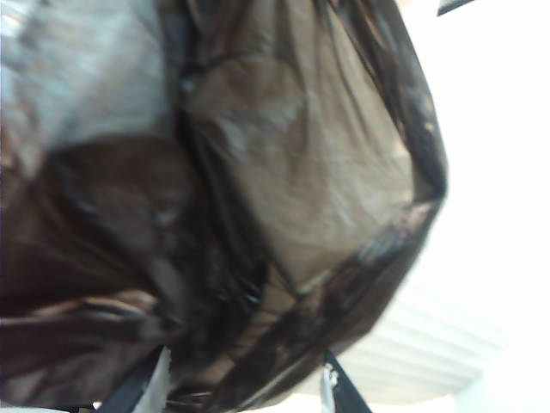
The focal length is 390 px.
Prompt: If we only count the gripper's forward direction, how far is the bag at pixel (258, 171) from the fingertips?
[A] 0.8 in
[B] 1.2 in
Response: [A] 0.8 in

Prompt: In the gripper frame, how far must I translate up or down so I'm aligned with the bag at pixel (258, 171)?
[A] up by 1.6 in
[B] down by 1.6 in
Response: [A] up by 1.6 in

